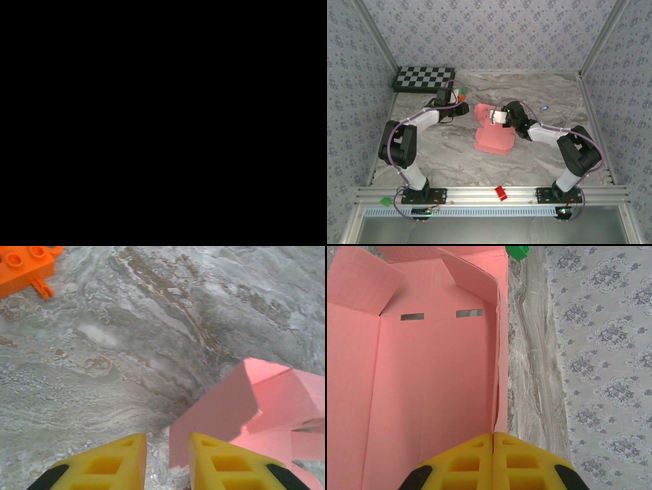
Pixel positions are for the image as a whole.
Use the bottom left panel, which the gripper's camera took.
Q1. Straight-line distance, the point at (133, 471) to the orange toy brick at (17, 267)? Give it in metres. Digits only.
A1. 0.146

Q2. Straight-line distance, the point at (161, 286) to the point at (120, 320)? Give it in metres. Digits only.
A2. 0.061

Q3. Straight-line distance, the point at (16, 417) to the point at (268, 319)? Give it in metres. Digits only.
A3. 0.315

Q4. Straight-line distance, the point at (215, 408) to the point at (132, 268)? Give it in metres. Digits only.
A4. 0.150

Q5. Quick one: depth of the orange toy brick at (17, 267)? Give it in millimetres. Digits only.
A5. 132

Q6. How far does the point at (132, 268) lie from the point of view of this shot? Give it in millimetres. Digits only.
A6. 198

